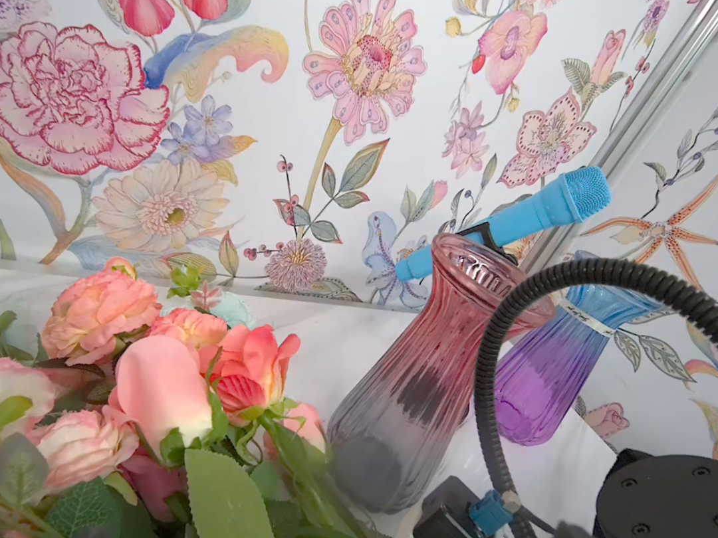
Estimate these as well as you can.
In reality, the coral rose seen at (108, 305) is 4.5 cm wide.
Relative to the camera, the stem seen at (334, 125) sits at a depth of 53.2 cm.
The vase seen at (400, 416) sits 35.1 cm from the camera.
